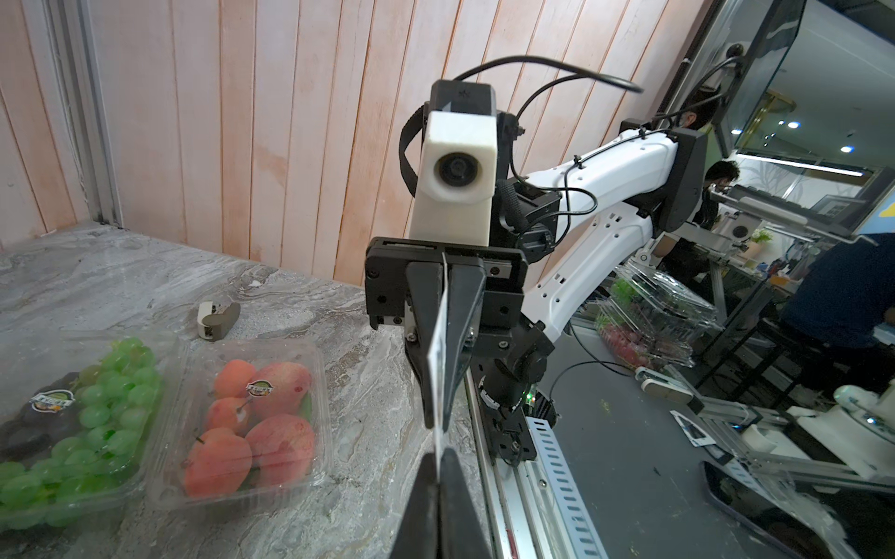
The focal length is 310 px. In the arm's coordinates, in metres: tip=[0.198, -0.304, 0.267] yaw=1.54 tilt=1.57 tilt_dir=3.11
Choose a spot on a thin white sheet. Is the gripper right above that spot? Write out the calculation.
Thin white sheet: pixel (437, 367)
Spot straight below the gripper: below the picture
Gap right in the picture ≈ -0.003 m
Gap up in the picture ≈ 0.030 m
Picture right, in the arm's axes = (cos(yaw), sin(yaw)) = (cos(1.54), sin(1.54)) = (0.031, 1.000)
Picture up, in the arm's axes = (-sin(yaw), cos(yaw)) = (-1.000, 0.031)
Move = gap right × picture right + gap up × picture up = -0.003 × (0.031, 1.000) + 0.030 × (-1.000, 0.031) = (-0.030, -0.002) m
New position = tip + move = (0.198, -0.304) + (-0.030, -0.002) = (0.168, -0.306) m
Length of the move = √((-0.030)² + (-0.002)²) = 0.030 m
Lined up (within 0.02 m)? 0.030 ≥ 0.02, so no
